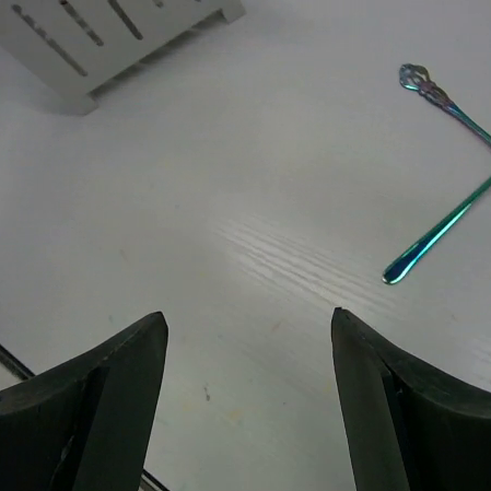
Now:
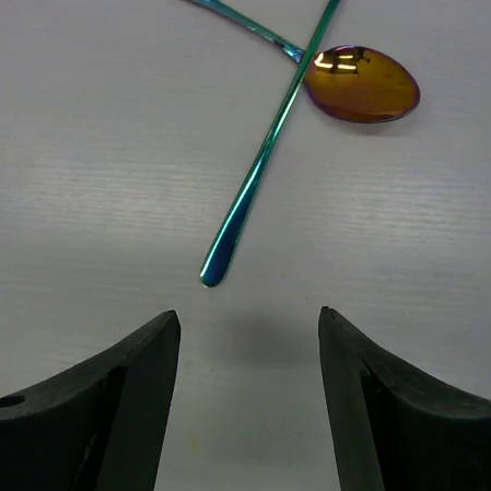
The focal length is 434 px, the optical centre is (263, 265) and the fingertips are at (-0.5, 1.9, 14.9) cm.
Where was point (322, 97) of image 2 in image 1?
out of view
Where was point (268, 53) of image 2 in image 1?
[485, 151]
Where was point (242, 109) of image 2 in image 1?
[453, 180]
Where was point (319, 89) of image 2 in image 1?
out of view
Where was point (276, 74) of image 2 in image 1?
[486, 166]
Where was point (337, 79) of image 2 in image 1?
out of view
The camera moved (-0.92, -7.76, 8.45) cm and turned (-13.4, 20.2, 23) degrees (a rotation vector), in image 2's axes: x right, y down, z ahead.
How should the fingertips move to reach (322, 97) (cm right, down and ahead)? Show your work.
Same point in image 1: out of view, so can't triangulate
Depth by eye: about 19.6 cm
Right of the camera = (x - centre x) * depth / focal length = (322 - 263) * 19.6 / 434 = 2.7 cm
Down from the camera = (y - centre y) * depth / focal length = (97 - 265) * 19.6 / 434 = -7.6 cm
From the fingertips = (right, down, depth) - fingertips = (2.7, -7.6, 19.6) - (-0.5, 1.9, 14.9) = (3.2, -9.5, 4.7) cm
If I closed now, would that point be between the fingertips? no
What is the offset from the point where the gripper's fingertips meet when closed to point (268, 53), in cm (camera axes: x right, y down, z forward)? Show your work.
Same point in image 1: (485, 151)
Lens distortion: small
Corrected for the turn = (485, 151) rotated by (13.4, -20.2, -23) degrees = (251, 0)
Parallax in y = 0 - 53 = -53 px
Pixels from centre = 0 - 265 = -265 px
Depth = (focal length * move down - pixels from centre * move ahead) / parallax = (434 * (-7.76) - (-265) * 8.45) / (-53) = (-3367.84 - (-2239.25)) / (-53) = -1128.59 / (-53) = 21.3 cm
Right of the camera = (x - centre x) * depth / focal length = (268 - 263) * 21.3 / 434 = 0.2 cm
Down from the camera = (y - centre y) * depth / focal length = (53 - 265) * 21.3 / 434 = -10.4 cm
From the fingertips = (right, down, depth) - fingertips = (0.2, -10.4, 21.3) - (-0.5, 1.9, 14.9) = (0.7, -12.3, 6.4) cm
If I closed now, would that point be between the fingertips? no
